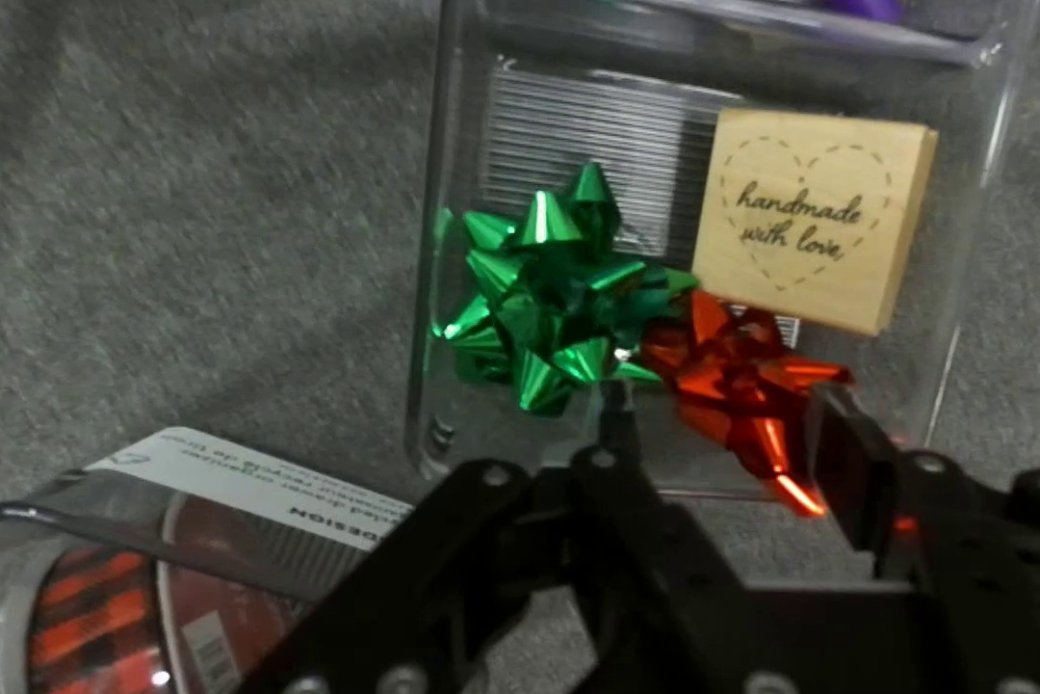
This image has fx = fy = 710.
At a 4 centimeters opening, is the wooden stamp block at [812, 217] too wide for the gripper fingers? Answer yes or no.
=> Yes
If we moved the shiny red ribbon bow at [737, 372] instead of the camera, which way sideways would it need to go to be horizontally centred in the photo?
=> left
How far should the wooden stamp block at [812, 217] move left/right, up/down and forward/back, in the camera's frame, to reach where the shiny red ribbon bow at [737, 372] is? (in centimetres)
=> left 1.9, then down 3.9, then back 0.2
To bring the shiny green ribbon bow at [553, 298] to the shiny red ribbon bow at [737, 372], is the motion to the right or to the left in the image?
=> right
